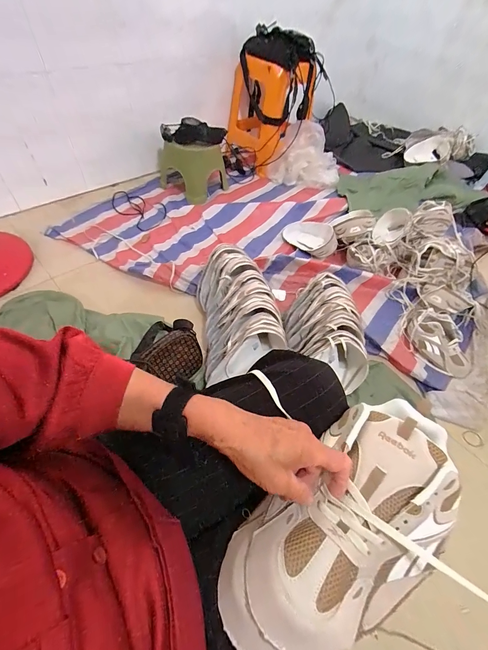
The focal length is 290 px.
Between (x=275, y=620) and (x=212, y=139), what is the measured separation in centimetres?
168.6

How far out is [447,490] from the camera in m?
0.29

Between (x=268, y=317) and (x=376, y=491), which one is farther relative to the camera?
(x=268, y=317)

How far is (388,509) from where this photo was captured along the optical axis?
28.0 centimetres

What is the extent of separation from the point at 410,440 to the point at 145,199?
1.61 m

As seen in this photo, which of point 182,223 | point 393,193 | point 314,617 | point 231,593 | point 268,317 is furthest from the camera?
point 393,193

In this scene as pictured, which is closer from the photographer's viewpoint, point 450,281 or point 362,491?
point 362,491

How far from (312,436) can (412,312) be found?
963 millimetres

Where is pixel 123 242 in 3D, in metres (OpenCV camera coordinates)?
(-0.511, -0.349, 1.239)

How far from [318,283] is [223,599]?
0.83m

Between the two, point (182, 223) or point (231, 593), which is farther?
point (182, 223)

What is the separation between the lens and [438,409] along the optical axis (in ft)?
2.90

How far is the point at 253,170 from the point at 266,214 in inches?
16.34

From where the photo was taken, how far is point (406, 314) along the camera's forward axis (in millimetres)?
1074

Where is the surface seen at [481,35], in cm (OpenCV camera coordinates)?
(116.9, -142.4, 143.8)

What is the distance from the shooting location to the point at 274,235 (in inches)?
52.37

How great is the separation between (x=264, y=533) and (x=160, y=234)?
123.7 centimetres

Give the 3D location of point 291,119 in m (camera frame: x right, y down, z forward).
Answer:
(0.245, -1.052, 1.500)

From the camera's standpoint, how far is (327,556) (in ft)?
0.86

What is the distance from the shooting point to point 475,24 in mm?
1414

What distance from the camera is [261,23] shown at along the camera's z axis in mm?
1321

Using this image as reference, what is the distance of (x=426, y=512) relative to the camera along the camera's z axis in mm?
276

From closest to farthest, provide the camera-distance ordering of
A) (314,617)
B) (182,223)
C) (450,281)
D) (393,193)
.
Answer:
(314,617) < (450,281) < (182,223) < (393,193)
